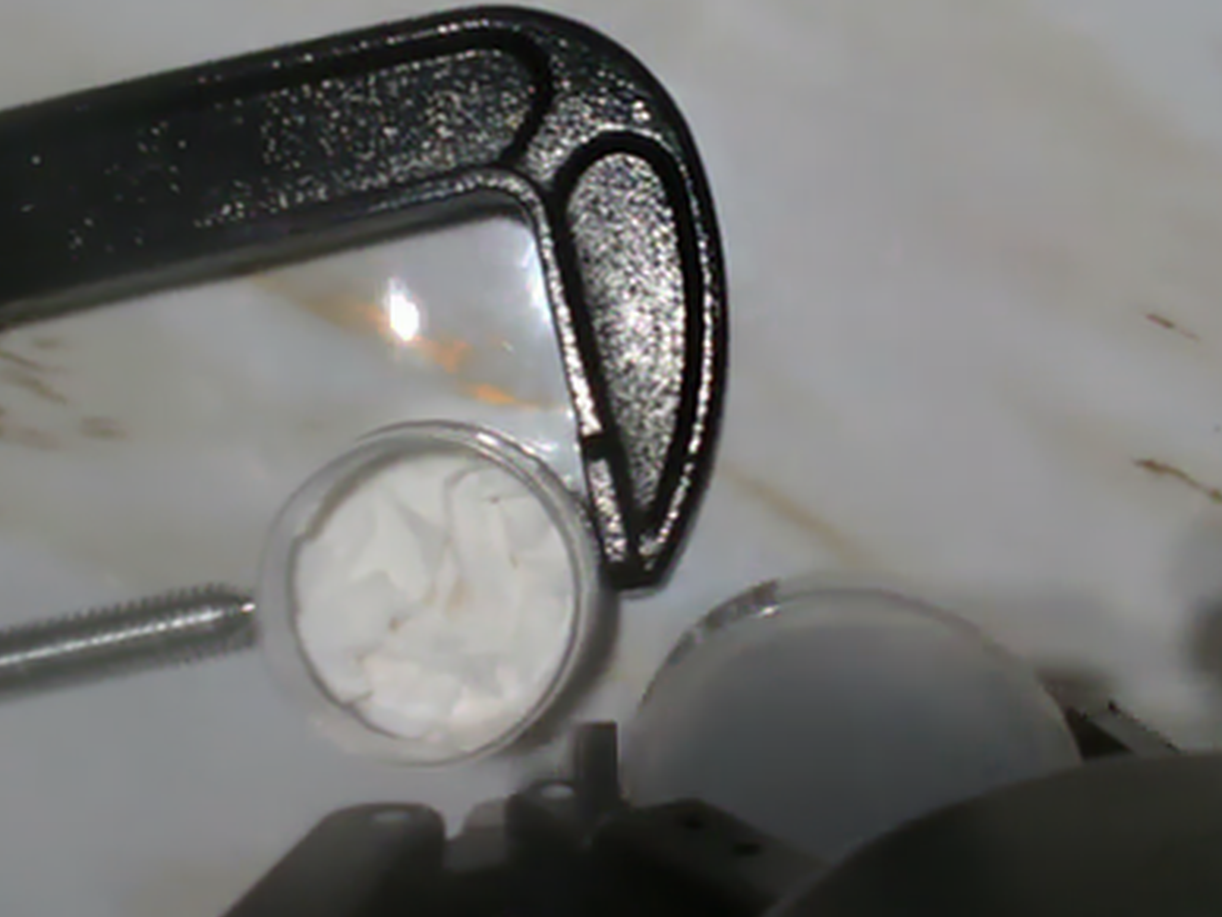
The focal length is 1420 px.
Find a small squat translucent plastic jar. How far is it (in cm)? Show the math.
Position in the image: (414, 439)
Edge pixels: (309, 716), (552, 473)
Size in pixels = √((552 - 309)² + (716 - 473)²) = 344 px
True size ≈ 6.6 cm
Depth = focal length · true size / size in pixels = 1420 · 6.6 / 344 = 27.2 cm
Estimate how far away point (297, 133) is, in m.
0.330
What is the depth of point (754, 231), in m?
0.339
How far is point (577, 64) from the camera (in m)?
0.328
